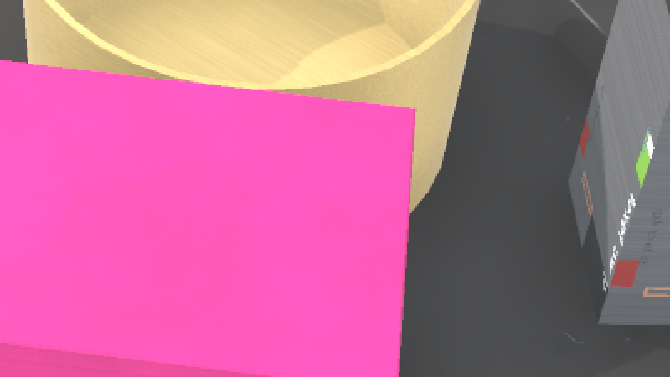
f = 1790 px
Depth reading at pixel (x=414, y=250)? I need it in inches. Answer: 26.5 in.
Estimate the camera's range to pixel (x=486, y=91). I need it in inches. Answer: 28.9 in.
Say how far pixel (x=486, y=272) is from pixel (x=57, y=299). I need it in inches. Answer: 8.0 in.
Pixel (x=414, y=250) to pixel (x=434, y=82), how far? I need it in inches. Answer: 2.9 in.
Determine the distance from pixel (x=486, y=91) to pixel (x=587, y=265). I need it in inches. Answer: 3.9 in.
Distance of pixel (x=434, y=82) from the lens? I need it in inches. Answer: 24.8 in.
Where along the depth axis is pixel (x=5, y=52), counting from the camera? I need it in inches. Answer: 28.5 in.
Give me the depth of pixel (x=587, y=265). I need it in inches. Answer: 26.4 in.
